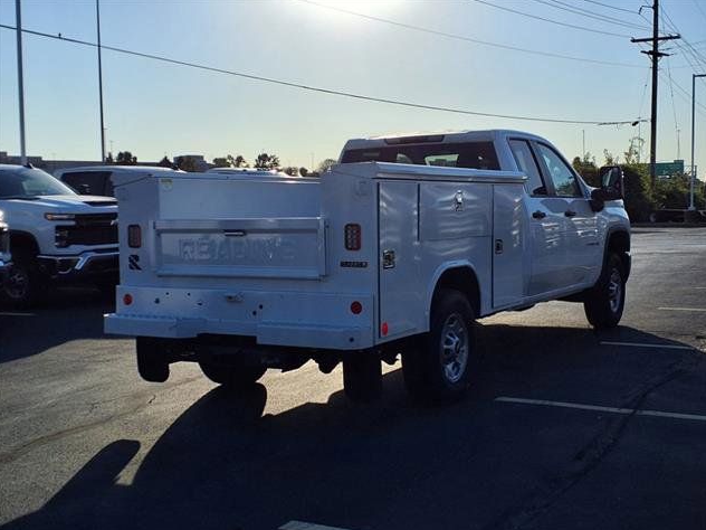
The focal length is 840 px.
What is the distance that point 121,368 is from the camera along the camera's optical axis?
27.9 ft

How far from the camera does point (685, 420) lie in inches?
242

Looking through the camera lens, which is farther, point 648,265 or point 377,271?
point 648,265

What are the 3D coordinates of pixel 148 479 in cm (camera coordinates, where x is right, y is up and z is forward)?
(-129, -135, 528)

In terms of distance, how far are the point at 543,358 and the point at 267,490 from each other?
14.5ft

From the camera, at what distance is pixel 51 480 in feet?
17.4

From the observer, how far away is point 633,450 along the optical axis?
18.1 feet

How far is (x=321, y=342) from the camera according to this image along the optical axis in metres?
5.61

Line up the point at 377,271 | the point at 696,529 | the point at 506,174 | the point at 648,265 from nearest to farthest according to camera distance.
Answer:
the point at 696,529 → the point at 377,271 → the point at 506,174 → the point at 648,265

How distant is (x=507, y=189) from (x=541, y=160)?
1.50 metres

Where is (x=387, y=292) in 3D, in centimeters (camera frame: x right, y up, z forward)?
(23, -19, 568)

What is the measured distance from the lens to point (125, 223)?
6521 mm

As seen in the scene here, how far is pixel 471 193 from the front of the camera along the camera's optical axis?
6.72 metres

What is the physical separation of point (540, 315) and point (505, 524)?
757 cm

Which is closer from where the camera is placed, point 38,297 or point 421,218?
point 421,218

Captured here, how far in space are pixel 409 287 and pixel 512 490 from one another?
1.67m

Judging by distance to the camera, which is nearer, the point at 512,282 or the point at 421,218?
the point at 421,218

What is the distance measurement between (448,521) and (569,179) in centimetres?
570

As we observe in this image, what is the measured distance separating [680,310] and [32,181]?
397 inches

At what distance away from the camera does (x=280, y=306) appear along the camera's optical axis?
19.3ft

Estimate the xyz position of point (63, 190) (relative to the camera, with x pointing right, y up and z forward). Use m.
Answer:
(-4.74, 1.21, 13.70)

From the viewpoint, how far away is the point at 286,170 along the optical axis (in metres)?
11.0

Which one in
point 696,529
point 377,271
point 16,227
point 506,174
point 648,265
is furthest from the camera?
point 648,265
